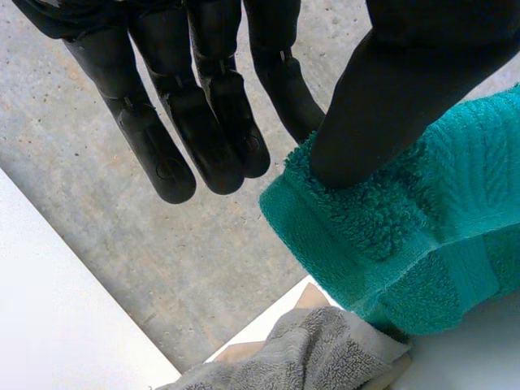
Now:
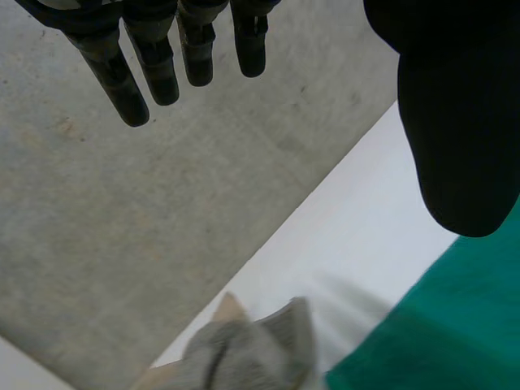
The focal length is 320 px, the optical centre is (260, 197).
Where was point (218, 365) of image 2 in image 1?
[313, 346]
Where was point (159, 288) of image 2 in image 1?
[241, 271]
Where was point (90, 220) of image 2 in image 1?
[187, 201]
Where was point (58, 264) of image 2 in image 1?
[157, 237]
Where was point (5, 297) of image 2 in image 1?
[113, 259]
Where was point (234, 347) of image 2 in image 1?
[329, 332]
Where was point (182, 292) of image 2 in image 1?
[261, 278]
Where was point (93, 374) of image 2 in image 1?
[175, 341]
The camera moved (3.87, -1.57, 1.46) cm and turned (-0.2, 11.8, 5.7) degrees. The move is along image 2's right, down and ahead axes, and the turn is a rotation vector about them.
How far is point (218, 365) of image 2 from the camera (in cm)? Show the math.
In image 1: (313, 346)
Lens distortion: small
Corrected for the turn = (313, 346) rotated by (0.2, -11.8, -5.7) degrees = (261, 339)
Shift in x = 261 - 218 = 43 px
Pixels from centre = 261 - 260 = 1 px
Depth = (focal length × move right - pixels from centre × move ahead) / shift = (320 × 3.87 - 1 × 1.46) / 43 = (1238.4 - 1.46) / 43 = 1236.94 / 43 = 28.8 cm
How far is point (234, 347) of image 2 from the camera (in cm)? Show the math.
In image 1: (329, 332)
Lens distortion: small
Corrected for the turn = (329, 332) rotated by (0.2, -11.8, -5.7) degrees = (275, 323)
Shift in x = 275 - 234 = 41 px
Pixels from centre = 275 - 260 = 15 px
Depth = (focal length × move right - pixels from centre × move ahead) / shift = (320 × 3.87 - 15 × 1.46) / 41 = (1238.4 - 21.9) / 41 = 1216.5 / 41 = 29.7 cm
